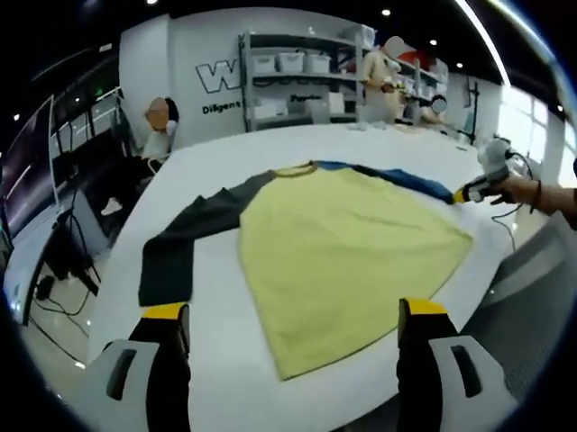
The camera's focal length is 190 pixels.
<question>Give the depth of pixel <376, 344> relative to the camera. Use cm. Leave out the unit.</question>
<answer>14.6</answer>
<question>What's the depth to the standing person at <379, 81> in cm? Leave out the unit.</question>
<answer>122.4</answer>
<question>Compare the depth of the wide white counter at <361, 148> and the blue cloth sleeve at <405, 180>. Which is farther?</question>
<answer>wide white counter</answer>
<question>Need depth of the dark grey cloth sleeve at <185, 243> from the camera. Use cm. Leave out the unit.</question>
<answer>27.6</answer>
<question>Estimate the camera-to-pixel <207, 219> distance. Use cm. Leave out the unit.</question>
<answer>32.5</answer>
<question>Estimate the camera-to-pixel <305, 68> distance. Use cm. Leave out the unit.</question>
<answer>184.9</answer>
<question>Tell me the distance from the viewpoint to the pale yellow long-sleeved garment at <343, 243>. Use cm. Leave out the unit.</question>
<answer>26.7</answer>
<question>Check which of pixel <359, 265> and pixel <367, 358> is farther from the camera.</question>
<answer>pixel <359, 265></answer>
